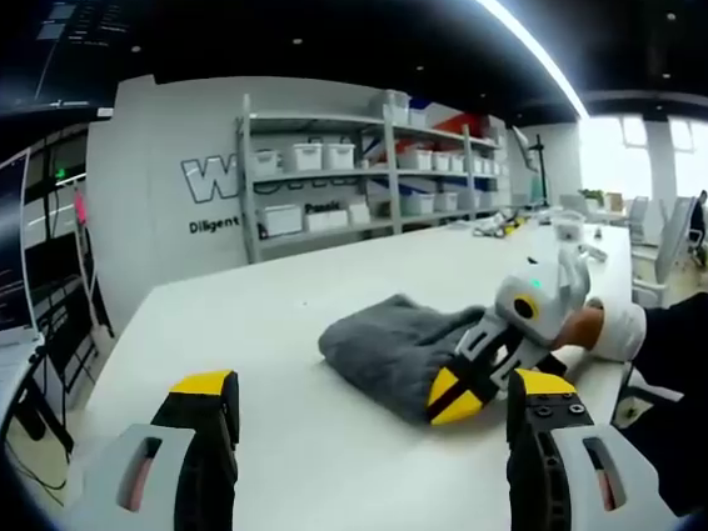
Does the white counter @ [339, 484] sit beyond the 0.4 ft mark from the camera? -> yes
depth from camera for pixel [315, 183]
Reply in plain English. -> Pixel [315, 183] sits about 9.7 ft away.
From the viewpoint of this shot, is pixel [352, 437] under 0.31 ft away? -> no
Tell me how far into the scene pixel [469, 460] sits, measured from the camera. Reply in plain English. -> 0.6 ft.
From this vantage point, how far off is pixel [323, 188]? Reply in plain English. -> Estimated at 9.9 ft.
